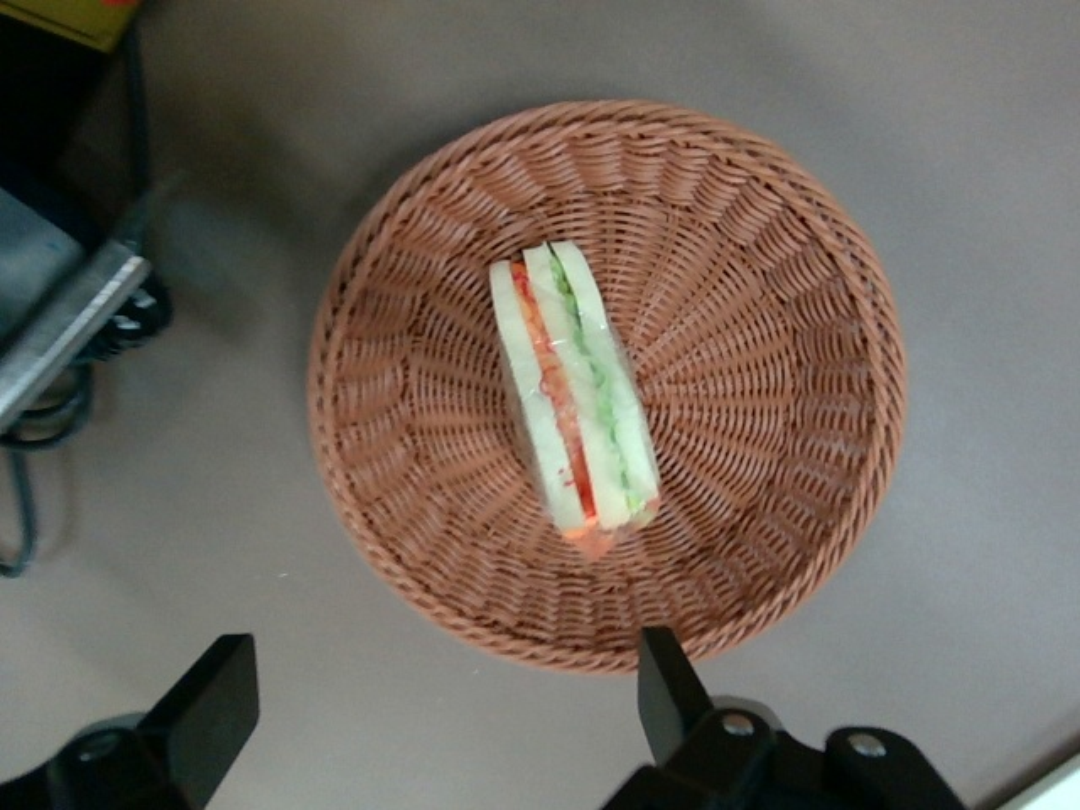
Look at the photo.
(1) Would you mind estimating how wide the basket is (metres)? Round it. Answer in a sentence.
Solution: It measures about 0.29 metres.
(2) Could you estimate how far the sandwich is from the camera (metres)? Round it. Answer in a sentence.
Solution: It's roughly 0.28 metres from the lens.
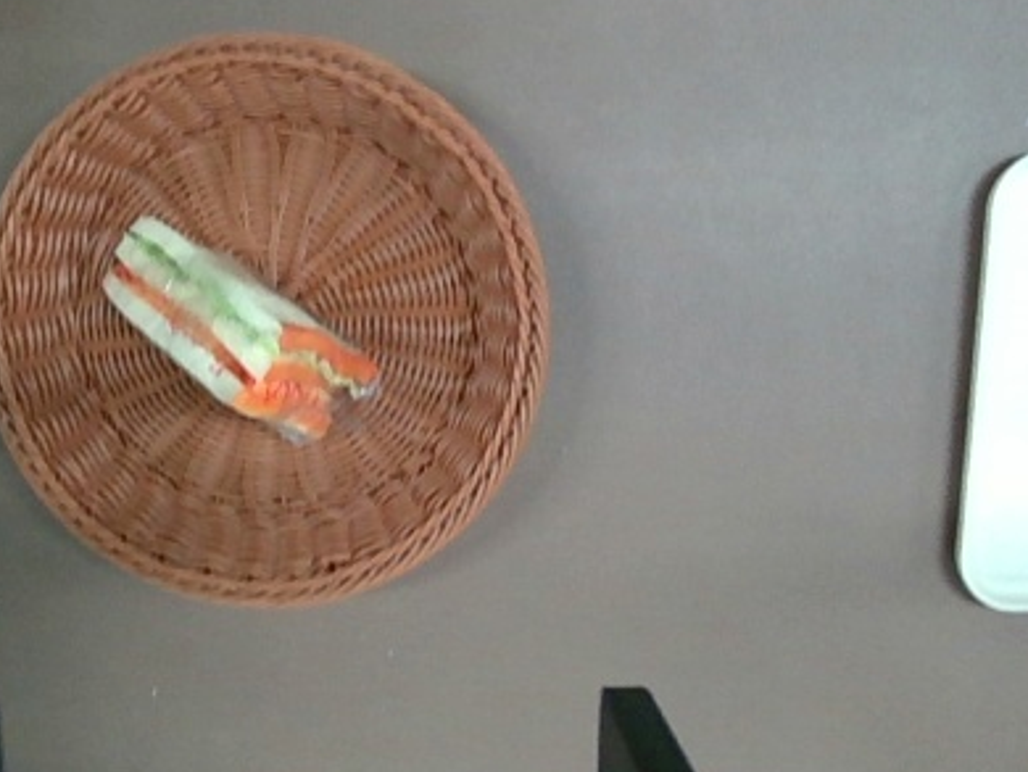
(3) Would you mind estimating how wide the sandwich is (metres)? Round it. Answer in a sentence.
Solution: It measures about 0.05 metres.
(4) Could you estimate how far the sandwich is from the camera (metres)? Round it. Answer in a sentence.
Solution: It's roughly 0.46 metres from the lens.
